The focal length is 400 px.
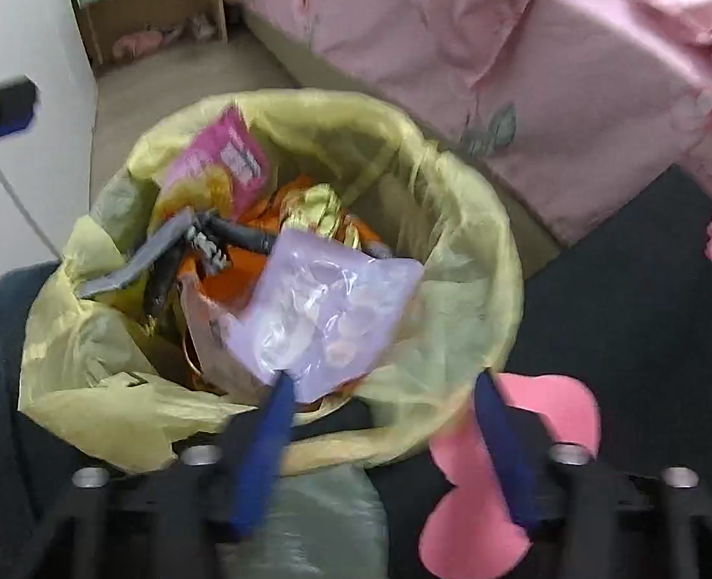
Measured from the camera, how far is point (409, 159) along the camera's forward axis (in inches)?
8.78

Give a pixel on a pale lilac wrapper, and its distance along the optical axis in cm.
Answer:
(325, 311), 17.5 cm

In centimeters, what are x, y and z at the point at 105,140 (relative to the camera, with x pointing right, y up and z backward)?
(-82.3, 47.3, -103.5)

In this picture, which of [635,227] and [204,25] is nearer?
[635,227]

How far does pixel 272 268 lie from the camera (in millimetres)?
185

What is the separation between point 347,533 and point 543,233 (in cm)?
43.9

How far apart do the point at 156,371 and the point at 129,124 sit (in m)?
1.235

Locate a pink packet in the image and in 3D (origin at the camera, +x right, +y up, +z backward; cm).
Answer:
[229, 156], at (-7.4, 7.6, -21.3)

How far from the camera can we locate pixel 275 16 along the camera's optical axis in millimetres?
964

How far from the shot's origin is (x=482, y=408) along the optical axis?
0.105 meters

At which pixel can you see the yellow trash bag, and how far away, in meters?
[447,207], 0.192 meters

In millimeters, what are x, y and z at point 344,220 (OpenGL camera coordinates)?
(-7, 42, -240)

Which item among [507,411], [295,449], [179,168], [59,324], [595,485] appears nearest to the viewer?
[595,485]

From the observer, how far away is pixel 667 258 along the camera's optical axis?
0.541 feet

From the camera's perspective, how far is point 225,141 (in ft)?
0.685

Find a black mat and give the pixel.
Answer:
(639,311)

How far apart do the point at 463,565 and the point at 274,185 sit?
9.55 inches

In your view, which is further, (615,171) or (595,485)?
(615,171)

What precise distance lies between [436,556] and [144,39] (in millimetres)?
1942

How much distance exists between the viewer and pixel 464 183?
0.192 meters

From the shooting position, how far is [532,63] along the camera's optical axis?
344 millimetres
